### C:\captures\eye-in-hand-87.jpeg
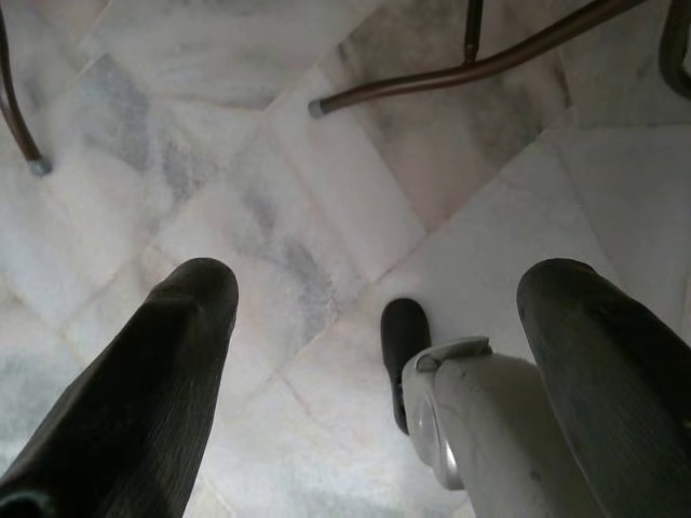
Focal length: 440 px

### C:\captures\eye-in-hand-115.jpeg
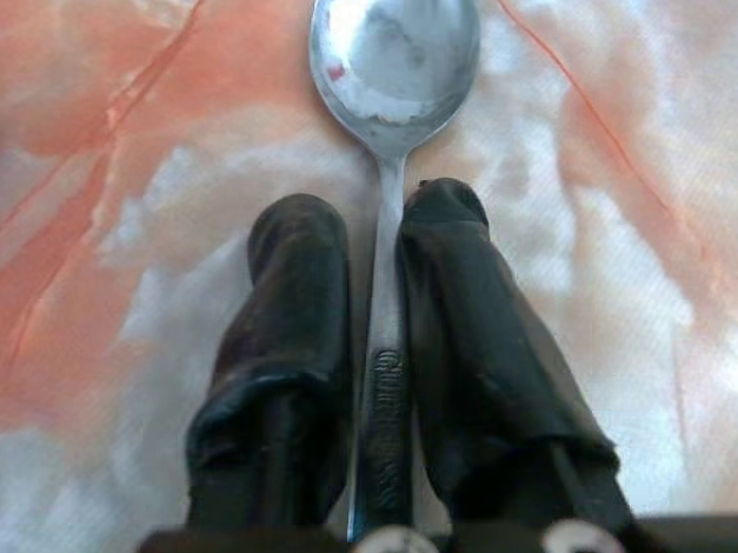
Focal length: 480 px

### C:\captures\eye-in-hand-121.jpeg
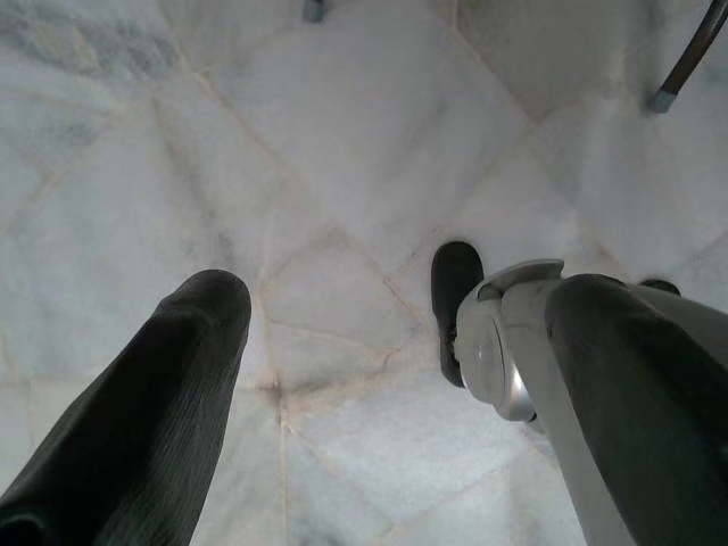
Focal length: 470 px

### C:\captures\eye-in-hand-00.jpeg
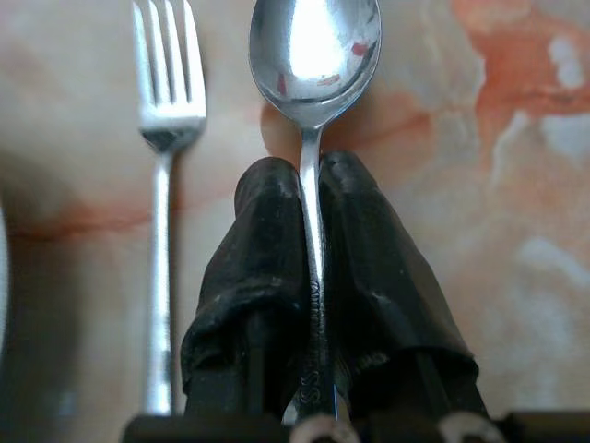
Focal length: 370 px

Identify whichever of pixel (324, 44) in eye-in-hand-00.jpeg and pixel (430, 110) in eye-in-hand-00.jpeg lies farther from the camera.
Pixel (430, 110) in eye-in-hand-00.jpeg.
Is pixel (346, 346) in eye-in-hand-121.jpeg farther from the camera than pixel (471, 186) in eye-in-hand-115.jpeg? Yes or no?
Yes.
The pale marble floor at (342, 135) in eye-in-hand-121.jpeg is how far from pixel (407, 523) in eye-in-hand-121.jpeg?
Around 53.1 cm.
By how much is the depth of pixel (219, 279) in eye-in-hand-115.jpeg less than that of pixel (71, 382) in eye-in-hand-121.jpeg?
54.3 cm.
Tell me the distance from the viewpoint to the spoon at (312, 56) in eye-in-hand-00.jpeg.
Around 10.9 cm.
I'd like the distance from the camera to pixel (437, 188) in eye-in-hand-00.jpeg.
Around 11.8 cm.
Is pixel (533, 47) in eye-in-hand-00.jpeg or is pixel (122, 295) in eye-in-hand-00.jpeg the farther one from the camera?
Pixel (533, 47) in eye-in-hand-00.jpeg.
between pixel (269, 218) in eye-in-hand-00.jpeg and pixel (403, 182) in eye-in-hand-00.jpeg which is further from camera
Pixel (403, 182) in eye-in-hand-00.jpeg.
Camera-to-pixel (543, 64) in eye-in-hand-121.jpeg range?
Around 58.6 cm.
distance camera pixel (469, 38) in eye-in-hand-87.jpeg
Around 54.4 cm.
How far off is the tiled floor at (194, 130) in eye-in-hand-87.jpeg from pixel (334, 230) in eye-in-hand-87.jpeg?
Around 26.1 cm.
